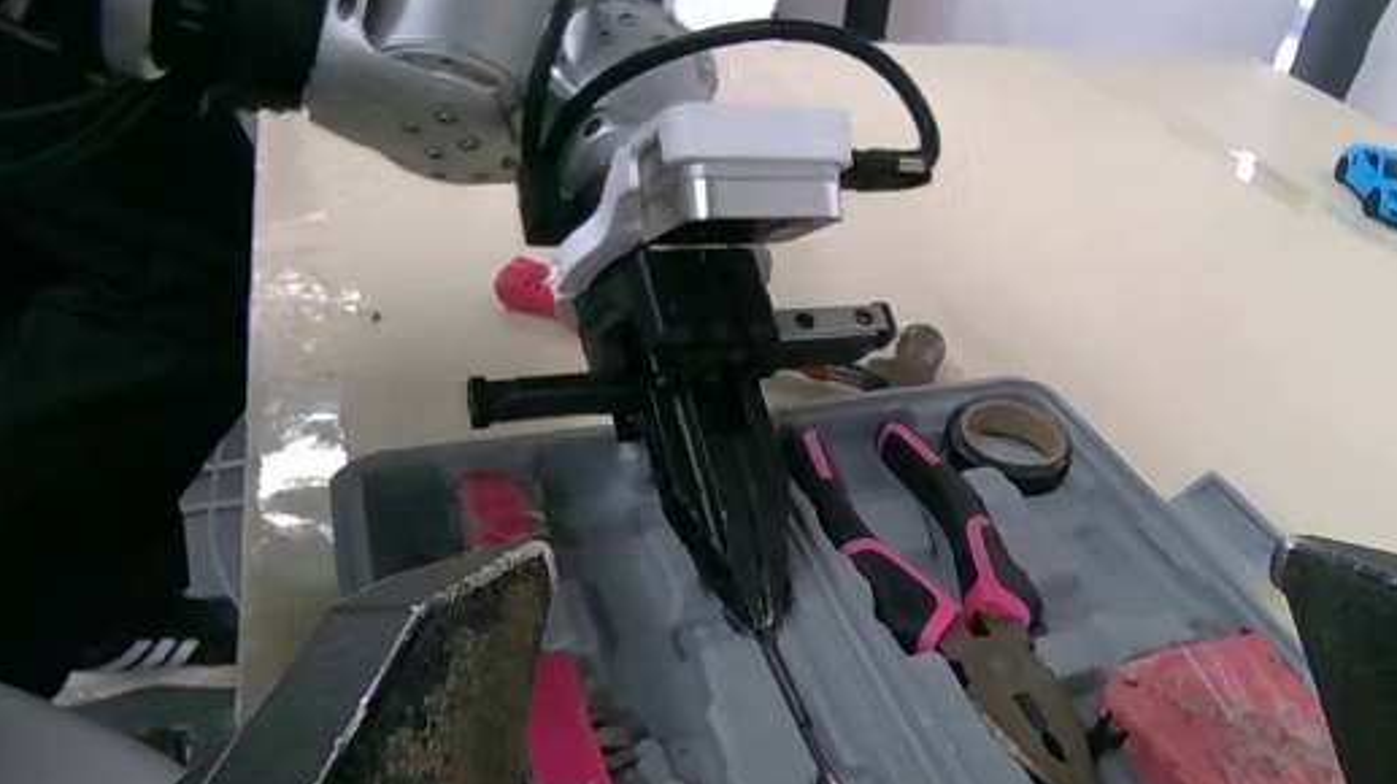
**If this image were split down the middle into two tiles, which tile would hold the tape roll, right or left?**
Right

**Which side border of the image, left or right, has more space between it and the tape roll?**
Left

